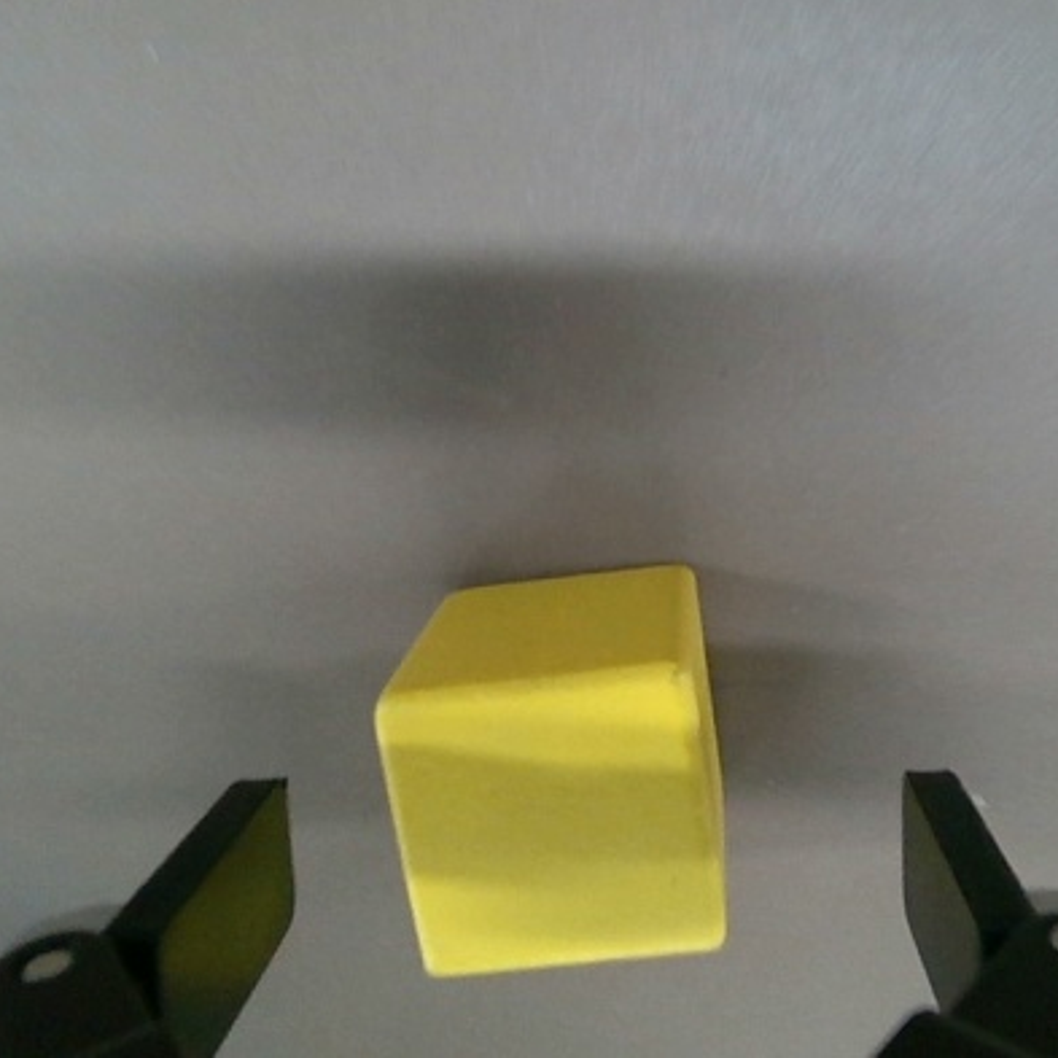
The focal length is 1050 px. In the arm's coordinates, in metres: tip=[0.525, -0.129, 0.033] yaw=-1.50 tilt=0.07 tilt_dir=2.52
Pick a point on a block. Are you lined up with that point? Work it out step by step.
Block: at (561, 803)
Where the gripper would land: (597, 795)
Gap right in the picture ≈ -0.005 m
Gap up in the picture ≈ 0.003 m
Picture right, in the arm's axes = (cos(yaw), sin(yaw)) = (cos(-1.50), sin(-1.50)) = (0.071, -0.997)
Picture up, in the arm's axes = (-sin(yaw), cos(yaw)) = (0.997, 0.071)
Move = gap right * picture right + gap up * picture up = -0.005 * (0.071, -0.997) + 0.003 * (0.997, 0.071) = (0.003, 0.005) m
Goal = tip + move = (0.525, -0.129) + (0.003, 0.005) = (0.528, -0.124) m
Distance to move = sqrt(0.003^2 + 0.005^2) = 0.006 m
Lined up (within 0.02 m)? 0.006 < 0.02, so yes
